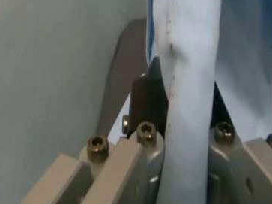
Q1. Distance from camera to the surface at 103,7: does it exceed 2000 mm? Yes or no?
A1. No

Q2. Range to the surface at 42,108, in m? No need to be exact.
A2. Close to 0.49 m.

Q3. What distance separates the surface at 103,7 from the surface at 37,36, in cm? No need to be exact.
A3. Best guess: 25 cm.

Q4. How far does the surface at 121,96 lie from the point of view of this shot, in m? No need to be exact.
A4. That's 0.65 m.

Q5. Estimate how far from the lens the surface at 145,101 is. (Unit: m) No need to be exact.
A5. It's roughly 0.12 m from the lens.

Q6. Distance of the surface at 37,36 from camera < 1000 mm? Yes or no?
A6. Yes

